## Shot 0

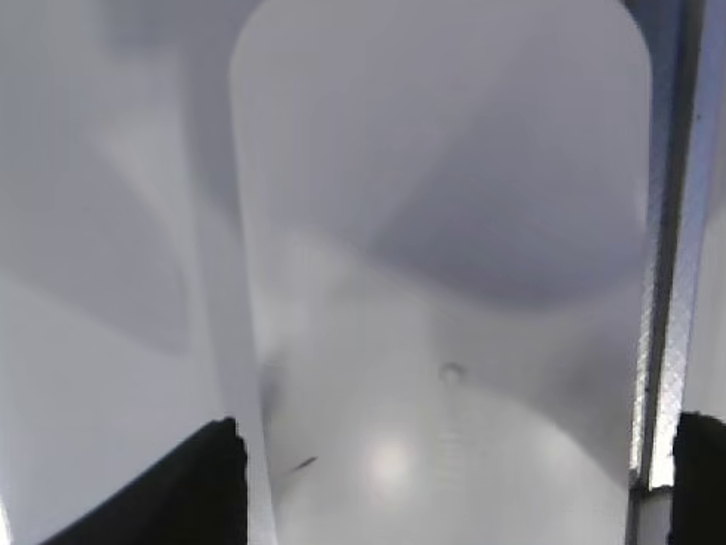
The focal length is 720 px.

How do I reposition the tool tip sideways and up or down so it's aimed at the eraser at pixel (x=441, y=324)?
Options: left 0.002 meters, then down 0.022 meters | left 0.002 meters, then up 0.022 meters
left 0.002 meters, then up 0.022 meters
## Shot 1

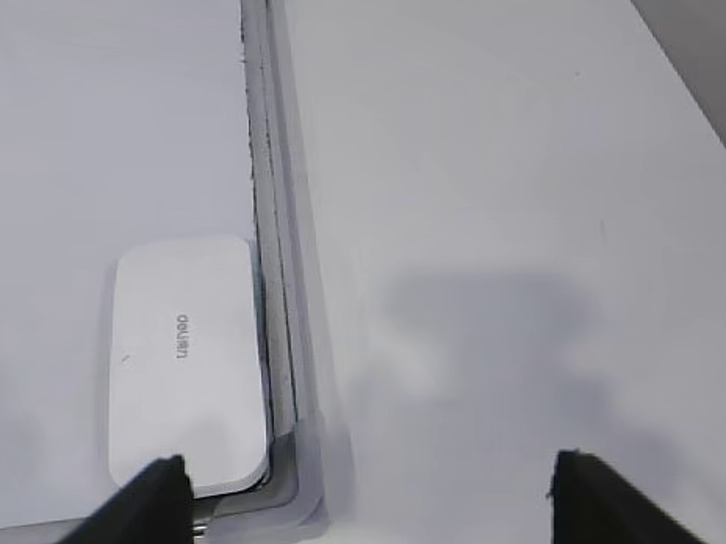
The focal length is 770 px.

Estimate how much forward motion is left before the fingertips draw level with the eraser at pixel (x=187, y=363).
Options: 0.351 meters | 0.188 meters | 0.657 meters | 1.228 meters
0.188 meters
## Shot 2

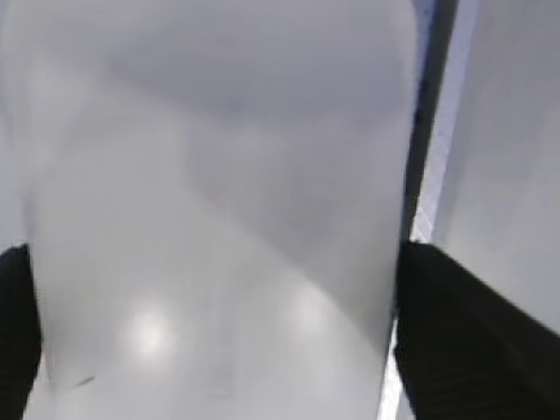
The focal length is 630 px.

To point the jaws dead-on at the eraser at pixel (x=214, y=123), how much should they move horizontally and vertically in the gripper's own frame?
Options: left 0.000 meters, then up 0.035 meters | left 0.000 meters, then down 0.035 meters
left 0.000 meters, then up 0.035 meters
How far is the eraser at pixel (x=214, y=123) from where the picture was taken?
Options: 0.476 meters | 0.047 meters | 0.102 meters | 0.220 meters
0.102 meters
